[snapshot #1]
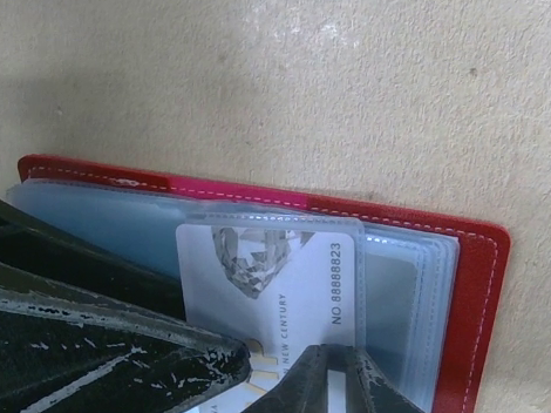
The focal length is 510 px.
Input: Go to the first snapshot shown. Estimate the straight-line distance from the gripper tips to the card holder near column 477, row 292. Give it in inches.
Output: The card holder near column 477, row 292 sits 1.8 in from the gripper's fingertips.
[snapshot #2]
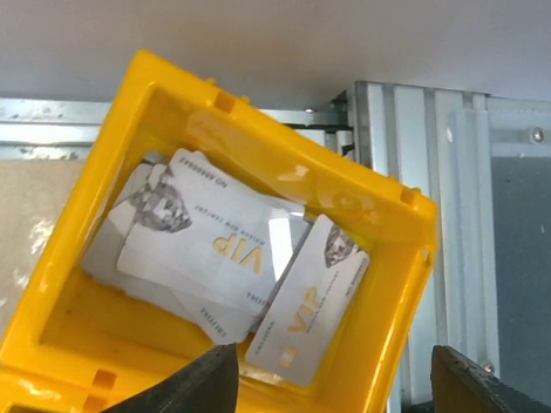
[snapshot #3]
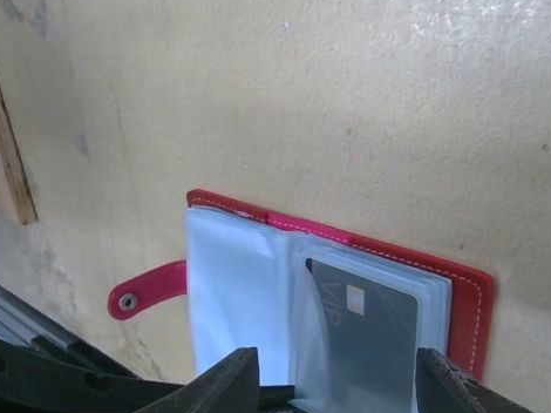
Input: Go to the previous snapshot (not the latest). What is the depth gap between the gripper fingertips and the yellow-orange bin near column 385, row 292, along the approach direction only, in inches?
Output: In the gripper's forward direction, the gap from the tips to the yellow-orange bin near column 385, row 292 measures 4.0 in.
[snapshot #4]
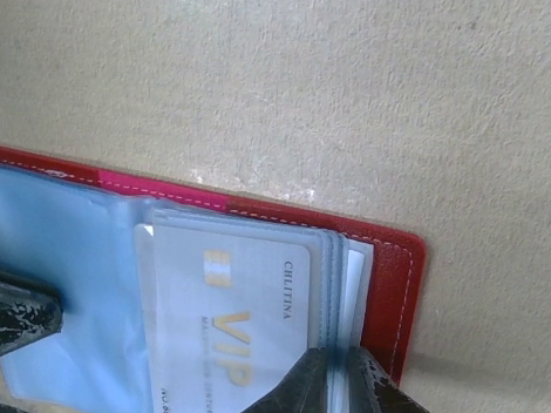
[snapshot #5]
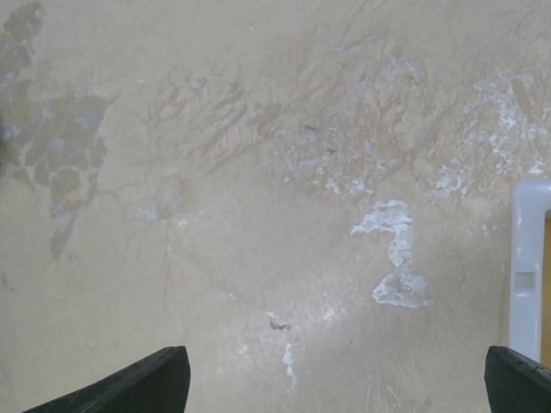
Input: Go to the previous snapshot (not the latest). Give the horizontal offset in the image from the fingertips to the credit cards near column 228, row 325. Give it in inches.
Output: The sideways correction needed to align the end effector with the credit cards near column 228, row 325 is 1.3 in left.
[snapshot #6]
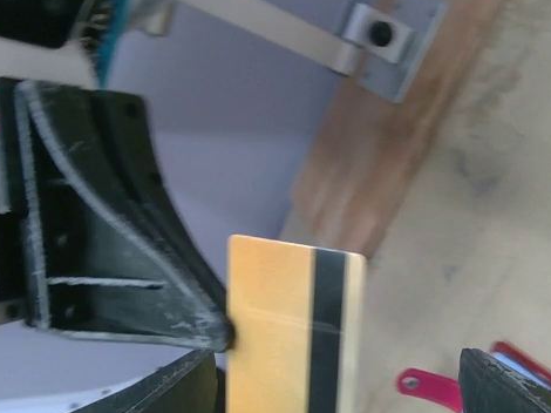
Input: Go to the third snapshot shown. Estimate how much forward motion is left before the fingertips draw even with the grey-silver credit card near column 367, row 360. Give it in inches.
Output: Moving straight along its axis, the tool tip reaches the level of the grey-silver credit card near column 367, row 360 after 1.2 in.
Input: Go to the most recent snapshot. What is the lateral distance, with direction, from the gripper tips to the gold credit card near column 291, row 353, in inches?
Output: The lateral shift required before the jaws line up with the gold credit card near column 291, row 353 is 0.6 in left.
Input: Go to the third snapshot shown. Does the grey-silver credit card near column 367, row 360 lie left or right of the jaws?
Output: Relative to my fingers, the grey-silver credit card near column 367, row 360 is on my right.
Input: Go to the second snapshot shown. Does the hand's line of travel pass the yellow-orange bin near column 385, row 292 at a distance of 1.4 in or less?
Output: no
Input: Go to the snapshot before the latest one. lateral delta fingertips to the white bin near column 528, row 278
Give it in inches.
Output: The horizontal offset in the image from the tool tip to the white bin near column 528, row 278 is 2.6 in right.
